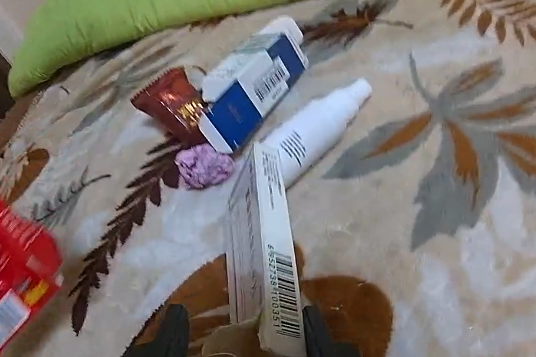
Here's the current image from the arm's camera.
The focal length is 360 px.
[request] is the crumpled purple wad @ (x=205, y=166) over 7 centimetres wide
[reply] No
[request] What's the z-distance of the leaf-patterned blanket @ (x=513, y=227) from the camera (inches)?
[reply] Maybe 5.2 inches.
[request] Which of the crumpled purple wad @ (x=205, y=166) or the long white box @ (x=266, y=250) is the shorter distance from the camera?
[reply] The long white box is the nearer one.
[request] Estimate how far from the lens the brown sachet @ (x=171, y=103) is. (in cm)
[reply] The depth is 25.0 centimetres.
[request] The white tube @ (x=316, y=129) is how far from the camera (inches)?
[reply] Roughly 7.8 inches from the viewpoint.
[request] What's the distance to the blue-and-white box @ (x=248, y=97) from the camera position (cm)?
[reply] It's about 23.4 centimetres away.
